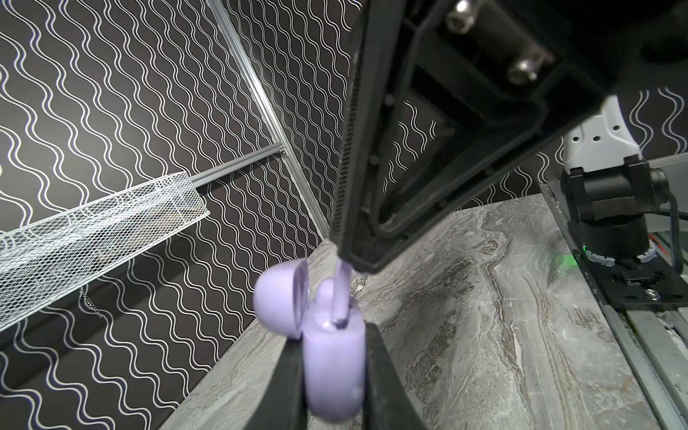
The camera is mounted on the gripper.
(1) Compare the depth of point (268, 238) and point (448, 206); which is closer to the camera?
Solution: point (448, 206)
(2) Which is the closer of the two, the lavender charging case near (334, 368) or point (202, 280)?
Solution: the lavender charging case near (334, 368)
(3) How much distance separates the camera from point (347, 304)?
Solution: approx. 8.6 centimeters
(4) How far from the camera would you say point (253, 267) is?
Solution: approx. 76.6 centimeters
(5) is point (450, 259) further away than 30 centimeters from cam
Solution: yes
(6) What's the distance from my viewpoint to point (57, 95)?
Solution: approx. 51.2 centimeters
